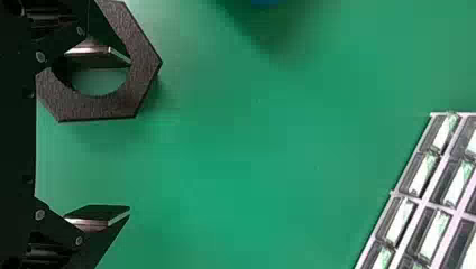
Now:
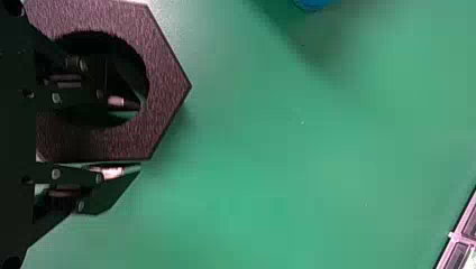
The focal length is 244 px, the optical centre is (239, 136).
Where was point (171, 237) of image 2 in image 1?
[154, 192]
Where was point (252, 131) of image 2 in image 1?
[218, 107]
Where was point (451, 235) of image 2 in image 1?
[391, 193]
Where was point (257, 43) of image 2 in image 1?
[220, 34]
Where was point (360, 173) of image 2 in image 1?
[312, 141]
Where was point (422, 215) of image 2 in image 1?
[367, 177]
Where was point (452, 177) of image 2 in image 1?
[393, 145]
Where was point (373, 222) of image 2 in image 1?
[324, 182]
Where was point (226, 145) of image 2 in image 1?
[197, 118]
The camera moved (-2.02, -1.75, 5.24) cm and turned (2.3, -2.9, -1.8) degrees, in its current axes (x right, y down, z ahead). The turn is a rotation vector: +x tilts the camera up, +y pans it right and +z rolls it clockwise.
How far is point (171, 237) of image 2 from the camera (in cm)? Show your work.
Same point in image 1: (154, 192)
Lens distortion: small
With the camera's turn undone = (154, 192) rotated by (-2.3, 2.9, 1.8) degrees = (165, 199)
Parallax in y = 199 - 237 = -38 px
Pixels from centre = 199 - 136 = 63 px
Depth = (focal length × move down - pixels from centre × move ahead) / parallax = (244 × (-1.75) - 63 × 5.24) / (-38) = (-427 - 330.12) / (-38) = -757.12 / (-38) = 19.9 cm
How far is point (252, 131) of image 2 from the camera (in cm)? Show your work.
Same point in image 1: (218, 107)
Lens distortion: small
With the camera's turn undone = (218, 107) rotated by (-2.3, 2.9, 1.8) degrees = (231, 117)
Parallax in x = 231 - 252 = -21 px
Pixels from centre = 231 - 239 = -8 px
Depth = (focal length × move right - pixels from centre × move ahead) / parallax = (244 × (-2.02) - (-8) × 5.24) / (-21) = (-492.88 - (-41.92)) / (-21) = -450.96 / (-21) = 21.5 cm
